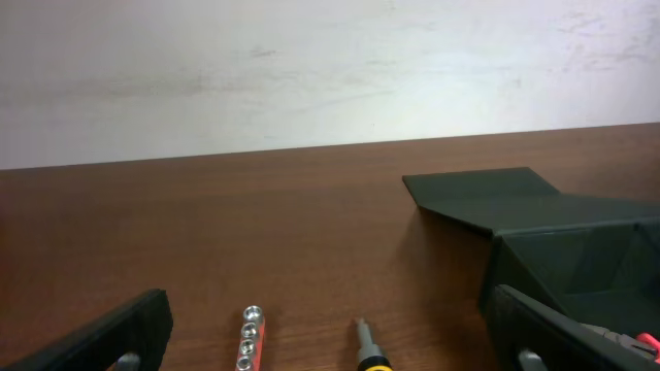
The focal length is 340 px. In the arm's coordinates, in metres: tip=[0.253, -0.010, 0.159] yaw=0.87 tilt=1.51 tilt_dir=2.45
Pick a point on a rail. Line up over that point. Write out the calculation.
Rail: at (249, 337)
Spot straight below the gripper: below the image
Gap right in the image ≈ -0.066 m
Gap up in the image ≈ 0.097 m
Image right, in the arm's axes = (cos(yaw), sin(yaw)) = (cos(0.87), sin(0.87)) = (0.645, 0.764)
Image up, in the arm's axes = (-sin(yaw), cos(yaw)) = (-0.764, 0.645)
Move = gap right * image right + gap up * image up = -0.066 * (0.645, 0.764) + 0.097 * (-0.764, 0.645) = (-0.117, 0.012) m
Target = tip + move = (0.253, -0.010) + (-0.117, 0.012) = (0.136, 0.002) m
Distance to move = sqrt((-0.117)^2 + 0.012^2) = 0.118 m
Lined up before the move (within 0.02 m)? 0.118 >= 0.02, so no
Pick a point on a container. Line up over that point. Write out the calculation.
Container: at (556, 232)
Spot straight below the gripper: below the image
Gap right in the image ≈ 0.182 m
Gap up in the image ≈ 0.152 m
Image right, in the arm's axes = (cos(yaw), sin(yaw)) = (cos(0.87), sin(0.87)) = (0.645, 0.764)
Image up, in the arm's axes = (-sin(yaw), cos(yaw)) = (-0.764, 0.645)
Move = gap right * image right + gap up * image up = 0.182 * (0.645, 0.764) + 0.152 * (-0.764, 0.645) = (0.001, 0.237) m
Target = tip + move = (0.253, -0.010) + (0.001, 0.237) = (0.254, 0.227) m
Distance to move = sqrt(0.001^2 + 0.237^2) = 0.237 m
Lined up before the move (within 0.02 m)? 0.237 >= 0.02, so no
